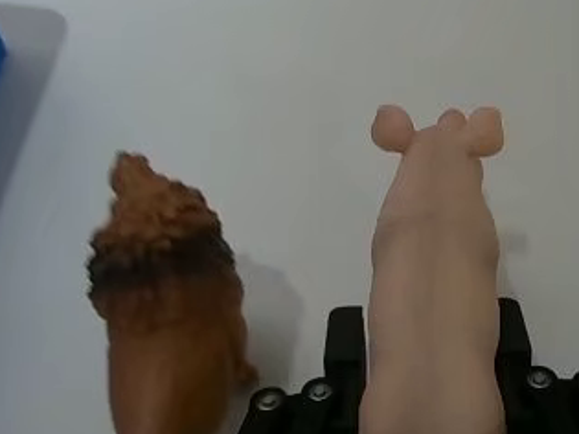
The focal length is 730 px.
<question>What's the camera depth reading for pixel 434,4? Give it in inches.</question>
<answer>10.7 in</answer>
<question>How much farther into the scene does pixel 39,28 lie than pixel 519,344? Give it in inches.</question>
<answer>5.5 in</answer>
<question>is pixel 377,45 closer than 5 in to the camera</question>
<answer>no</answer>
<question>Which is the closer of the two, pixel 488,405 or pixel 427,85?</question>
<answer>pixel 488,405</answer>
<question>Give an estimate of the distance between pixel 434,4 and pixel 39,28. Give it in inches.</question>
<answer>6.0 in</answer>
